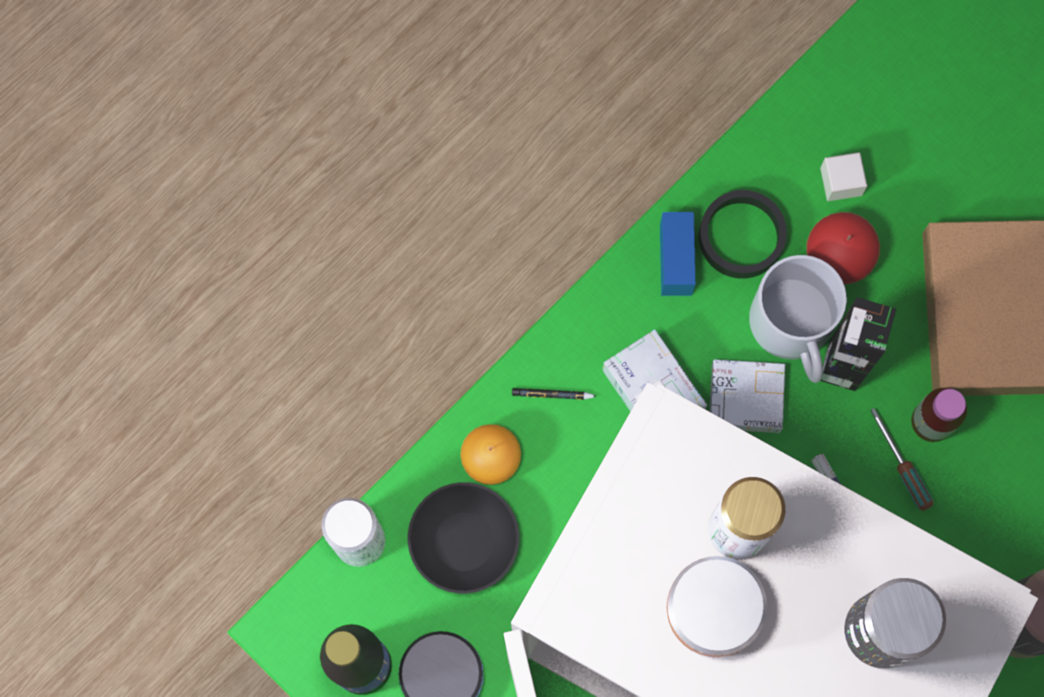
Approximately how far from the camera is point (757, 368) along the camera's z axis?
83.29 inches

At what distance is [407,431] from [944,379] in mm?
1018

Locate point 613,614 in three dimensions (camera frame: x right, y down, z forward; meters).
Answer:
(0.080, 0.232, 1.768)

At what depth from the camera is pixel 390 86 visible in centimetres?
302.8

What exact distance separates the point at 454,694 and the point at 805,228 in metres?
0.619

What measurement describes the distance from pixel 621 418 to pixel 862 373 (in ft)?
0.841

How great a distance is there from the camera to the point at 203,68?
9.962ft

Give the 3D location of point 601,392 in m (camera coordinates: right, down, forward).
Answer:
(0.084, 0.046, 2.138)

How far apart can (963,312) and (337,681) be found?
0.749 meters

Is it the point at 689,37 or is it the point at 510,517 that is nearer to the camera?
the point at 510,517

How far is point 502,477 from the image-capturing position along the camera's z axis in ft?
6.816

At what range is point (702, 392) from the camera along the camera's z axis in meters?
2.137

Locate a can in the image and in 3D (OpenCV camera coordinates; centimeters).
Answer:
(716, 606), at (16.6, 22.1, 173.4)

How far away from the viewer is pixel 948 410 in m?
2.037

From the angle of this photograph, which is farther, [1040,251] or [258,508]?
[258,508]

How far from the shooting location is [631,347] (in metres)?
2.105

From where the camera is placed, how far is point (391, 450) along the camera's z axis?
9.537ft

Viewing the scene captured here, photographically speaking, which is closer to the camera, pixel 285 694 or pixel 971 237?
pixel 971 237
